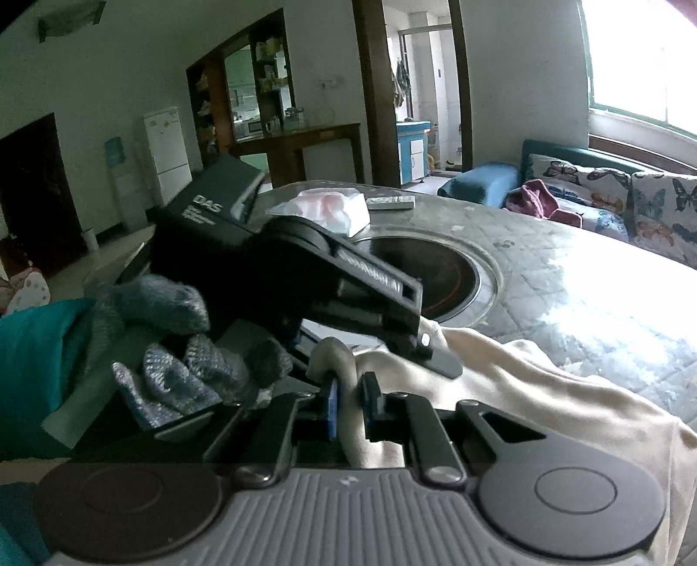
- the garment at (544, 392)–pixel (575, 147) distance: 1.95 metres.
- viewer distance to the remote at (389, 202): 0.63 metres.
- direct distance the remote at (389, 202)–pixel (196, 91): 4.37 metres.
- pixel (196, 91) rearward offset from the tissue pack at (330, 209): 2.85 metres.
